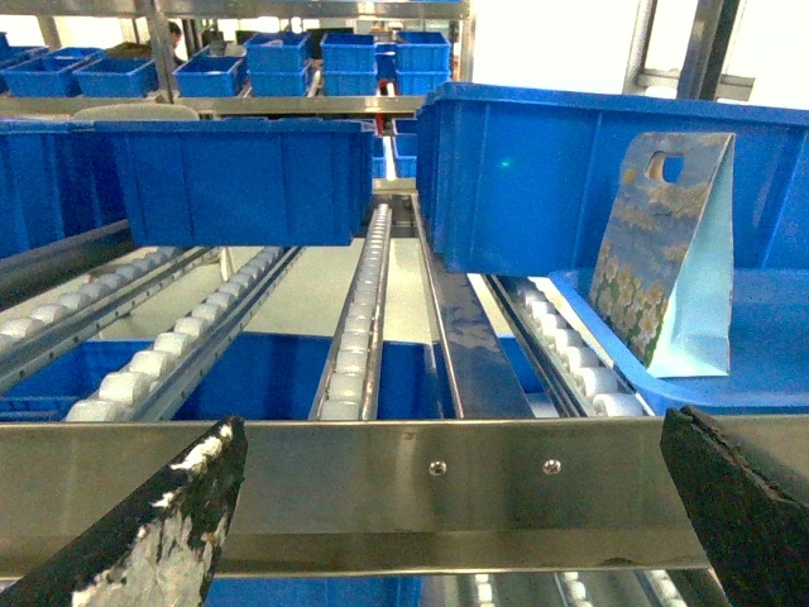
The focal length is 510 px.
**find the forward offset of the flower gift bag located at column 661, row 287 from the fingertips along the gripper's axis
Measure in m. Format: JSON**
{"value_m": 0.218}

